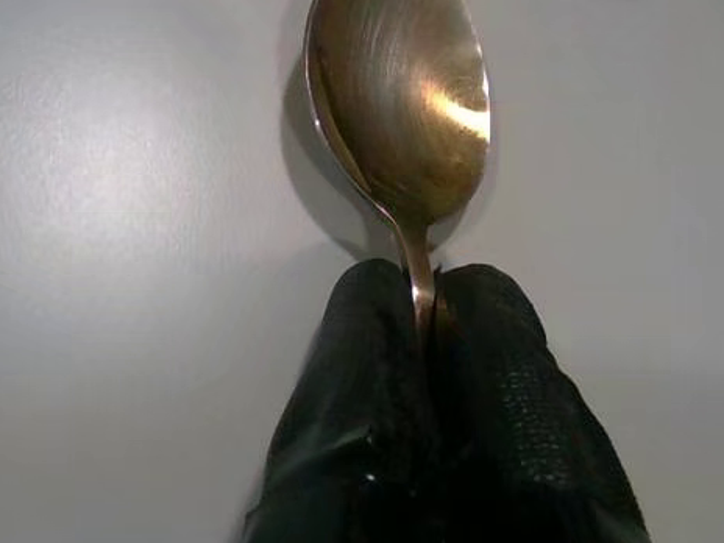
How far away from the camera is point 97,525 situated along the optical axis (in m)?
0.085

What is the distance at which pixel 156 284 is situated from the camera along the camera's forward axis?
0.097 m

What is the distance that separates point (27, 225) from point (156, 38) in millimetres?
38

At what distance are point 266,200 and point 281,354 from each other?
24 mm

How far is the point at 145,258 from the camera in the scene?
98 mm

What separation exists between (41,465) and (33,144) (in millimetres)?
47

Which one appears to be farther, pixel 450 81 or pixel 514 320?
pixel 450 81

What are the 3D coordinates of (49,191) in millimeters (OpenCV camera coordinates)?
(-47, -12, 96)

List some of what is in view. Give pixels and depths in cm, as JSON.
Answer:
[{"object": "brass-coloured spoon", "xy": [400, 77], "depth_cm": 11.3}]

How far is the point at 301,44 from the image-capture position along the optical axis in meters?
0.105

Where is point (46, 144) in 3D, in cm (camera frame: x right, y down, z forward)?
(-4.9, -2.0, 9.7)

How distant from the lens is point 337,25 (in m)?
0.104

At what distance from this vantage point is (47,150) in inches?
3.81

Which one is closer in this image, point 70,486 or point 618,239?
point 70,486

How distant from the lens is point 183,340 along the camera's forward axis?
96 mm

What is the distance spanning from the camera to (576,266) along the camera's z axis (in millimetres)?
125
